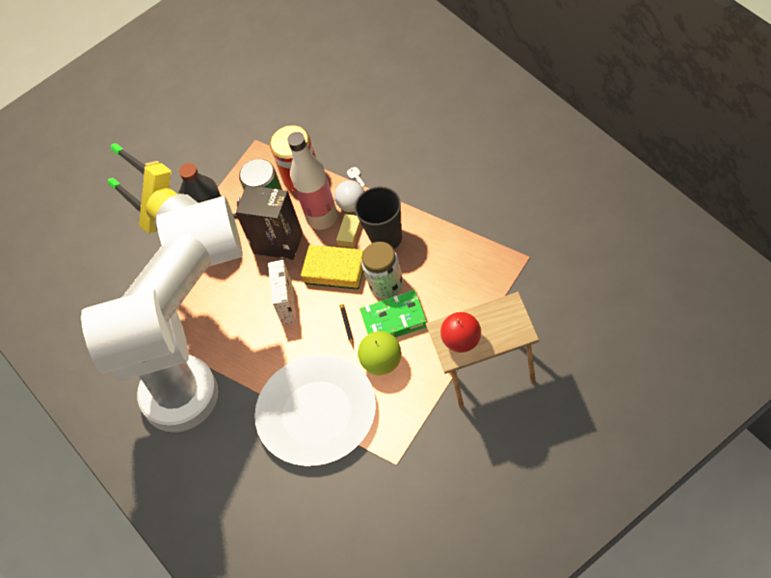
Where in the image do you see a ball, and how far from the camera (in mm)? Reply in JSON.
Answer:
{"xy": [348, 195], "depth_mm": 2382}

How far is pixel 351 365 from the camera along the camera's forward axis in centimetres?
223.9

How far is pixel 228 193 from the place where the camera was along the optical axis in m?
2.493

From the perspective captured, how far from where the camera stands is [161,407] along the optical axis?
7.329 feet

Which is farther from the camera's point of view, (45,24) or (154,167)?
(45,24)

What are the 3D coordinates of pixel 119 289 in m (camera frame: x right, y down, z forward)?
(-0.485, 0.001, 2.417)

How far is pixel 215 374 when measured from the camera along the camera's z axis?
2.292 meters

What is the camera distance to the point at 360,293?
7.650ft

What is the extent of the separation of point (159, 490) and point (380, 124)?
2.664ft

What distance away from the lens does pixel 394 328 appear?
226.1 cm

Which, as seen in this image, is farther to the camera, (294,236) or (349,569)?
(294,236)

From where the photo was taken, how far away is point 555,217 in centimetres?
235.5

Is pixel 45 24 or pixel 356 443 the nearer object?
pixel 356 443

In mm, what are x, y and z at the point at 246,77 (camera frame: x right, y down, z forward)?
(-277, -420, 2640)

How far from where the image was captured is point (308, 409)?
7.289 feet

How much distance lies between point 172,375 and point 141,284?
201 mm

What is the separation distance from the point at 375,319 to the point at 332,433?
215mm

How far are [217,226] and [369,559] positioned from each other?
22.46 inches
